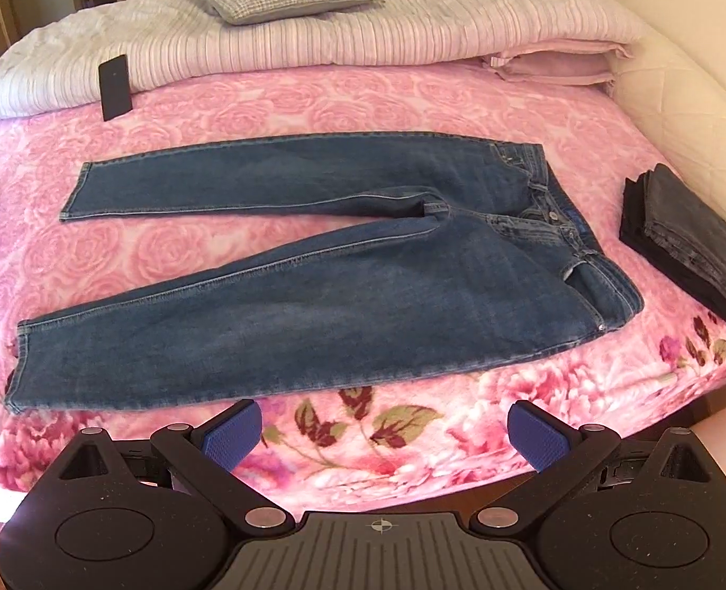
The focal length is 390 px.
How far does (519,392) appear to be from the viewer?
1.473 feet

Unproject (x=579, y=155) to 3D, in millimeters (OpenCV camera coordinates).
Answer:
(470, -309, 734)

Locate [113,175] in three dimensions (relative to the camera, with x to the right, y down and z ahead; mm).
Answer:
(-458, -221, 598)

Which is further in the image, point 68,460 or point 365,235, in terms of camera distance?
point 365,235

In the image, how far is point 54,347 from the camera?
0.408 metres

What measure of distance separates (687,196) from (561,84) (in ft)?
1.650

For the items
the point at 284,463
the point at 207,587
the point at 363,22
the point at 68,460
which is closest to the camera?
the point at 207,587

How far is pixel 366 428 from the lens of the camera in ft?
1.375

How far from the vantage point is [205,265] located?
1.687 feet

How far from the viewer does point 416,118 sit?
0.736m

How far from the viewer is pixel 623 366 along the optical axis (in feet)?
1.569

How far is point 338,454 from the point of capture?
0.406 metres

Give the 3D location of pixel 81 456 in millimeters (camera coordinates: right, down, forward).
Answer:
(-66, 37, 69)

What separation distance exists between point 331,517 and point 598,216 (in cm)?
75.5

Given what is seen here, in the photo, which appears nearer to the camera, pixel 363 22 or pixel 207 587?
pixel 207 587

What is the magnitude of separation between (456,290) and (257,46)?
69.3cm

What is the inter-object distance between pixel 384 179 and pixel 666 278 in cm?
54.7

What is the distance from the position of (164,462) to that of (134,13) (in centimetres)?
127.8

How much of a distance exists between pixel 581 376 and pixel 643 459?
1.527ft

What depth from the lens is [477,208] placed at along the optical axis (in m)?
0.578

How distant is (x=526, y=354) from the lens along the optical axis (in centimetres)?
46.2

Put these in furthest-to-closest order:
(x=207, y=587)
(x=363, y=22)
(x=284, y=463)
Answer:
(x=363, y=22) > (x=284, y=463) > (x=207, y=587)
